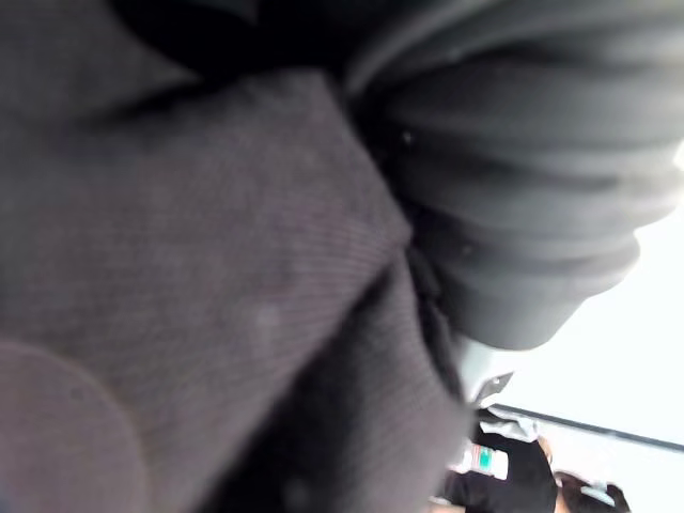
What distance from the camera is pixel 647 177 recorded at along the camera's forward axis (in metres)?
0.067

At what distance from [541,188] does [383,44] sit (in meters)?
0.044

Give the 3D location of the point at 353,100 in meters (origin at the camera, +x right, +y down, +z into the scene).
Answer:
(0.001, -0.040, 0.078)

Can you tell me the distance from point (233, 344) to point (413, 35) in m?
0.070

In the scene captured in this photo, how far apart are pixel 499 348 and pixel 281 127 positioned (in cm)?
8.9

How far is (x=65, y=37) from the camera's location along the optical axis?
0.064 m

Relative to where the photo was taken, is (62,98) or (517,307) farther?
(517,307)

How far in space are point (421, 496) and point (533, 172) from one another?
74 mm

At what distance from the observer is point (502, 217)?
0.074 metres

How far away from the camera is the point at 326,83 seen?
0.074m

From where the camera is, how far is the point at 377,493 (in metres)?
0.066

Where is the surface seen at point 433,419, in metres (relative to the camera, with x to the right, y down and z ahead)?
(0.019, 0.035, 0.073)

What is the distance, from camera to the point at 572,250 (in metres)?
0.076

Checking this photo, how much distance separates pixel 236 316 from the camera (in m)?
0.065

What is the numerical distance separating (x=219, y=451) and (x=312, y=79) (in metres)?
0.080

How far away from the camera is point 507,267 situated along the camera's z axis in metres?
0.081

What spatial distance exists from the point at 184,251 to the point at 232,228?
1.1cm

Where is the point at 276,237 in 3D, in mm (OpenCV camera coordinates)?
(-17, -7, 73)

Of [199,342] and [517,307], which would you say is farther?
[517,307]

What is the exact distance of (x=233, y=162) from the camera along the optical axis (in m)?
0.073
